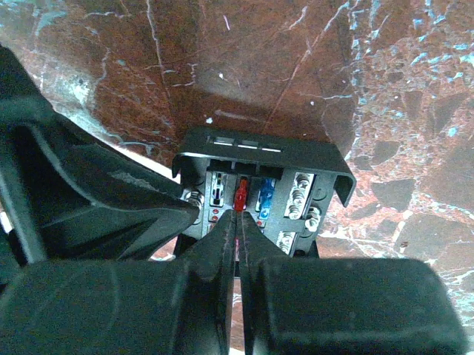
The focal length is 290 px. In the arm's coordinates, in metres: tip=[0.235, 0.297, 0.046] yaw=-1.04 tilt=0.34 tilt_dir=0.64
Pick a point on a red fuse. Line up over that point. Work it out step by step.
Red fuse: pixel (240, 196)
Spot straight below the gripper: (229, 204)
Offset right in the picture: about 0.006 m
Offset up in the picture: about 0.008 m
Picture right, in the arm's axes = (cos(yaw), sin(yaw)) = (cos(-1.04), sin(-1.04)) = (0.506, -0.862)
Picture up, in the arm's axes = (-sin(yaw), cos(yaw)) = (0.862, 0.506)
Move = offset right * picture right + offset up * picture up = 0.006 * (0.506, -0.862) + 0.008 * (0.862, 0.506) = (0.010, -0.001) m
New position = tip + move = (0.235, 0.297) + (0.010, -0.001) = (0.245, 0.296) m
Length of the move = sqrt(0.010^2 + (-0.001)^2) = 0.010 m
Lined up to begin with (within 0.02 m)? 0.010 < 0.02, so yes
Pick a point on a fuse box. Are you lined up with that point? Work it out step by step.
Fuse box: pixel (264, 185)
Spot straight below the gripper: (229, 204)
Offset right in the picture: about 0.018 m
Offset up in the picture: about 0.014 m
Picture right, in the arm's axes = (cos(yaw), sin(yaw)) = (cos(-1.04), sin(-1.04)) = (0.506, -0.862)
Picture up, in the arm's axes = (-sin(yaw), cos(yaw)) = (0.862, 0.506)
Move = offset right * picture right + offset up * picture up = 0.018 * (0.506, -0.862) + 0.014 * (0.862, 0.506) = (0.021, -0.008) m
New position = tip + move = (0.235, 0.297) + (0.021, -0.008) = (0.256, 0.289) m
Length of the move = sqrt(0.021^2 + (-0.008)^2) = 0.022 m
Lined up (within 0.02 m)? 0.022 >= 0.02, so no
